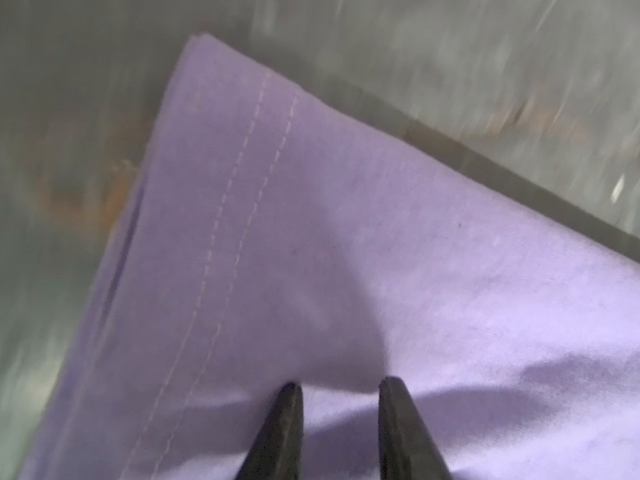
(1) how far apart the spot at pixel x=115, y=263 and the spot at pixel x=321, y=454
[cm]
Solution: 6.8 cm
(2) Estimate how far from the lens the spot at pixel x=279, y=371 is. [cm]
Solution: 9.7 cm
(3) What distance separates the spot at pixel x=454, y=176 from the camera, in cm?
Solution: 9.5 cm
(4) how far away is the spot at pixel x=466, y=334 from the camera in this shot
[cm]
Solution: 10.9 cm
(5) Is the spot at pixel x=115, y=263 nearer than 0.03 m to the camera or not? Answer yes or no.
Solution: no
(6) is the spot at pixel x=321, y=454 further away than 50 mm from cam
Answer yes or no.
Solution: yes
